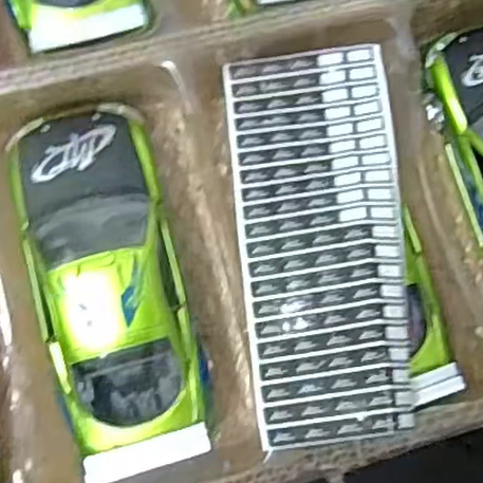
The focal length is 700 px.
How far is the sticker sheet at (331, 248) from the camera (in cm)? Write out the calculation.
Edge pixels: (299, 53), (339, 446)
True size ≈ 13.8 cm
Size in the image = √((339 - 299)² + (446 - 53)²) = 395 px
Depth = focal length × true size / size in the image = 700 × 13.8 / 395 = 24.5 cm
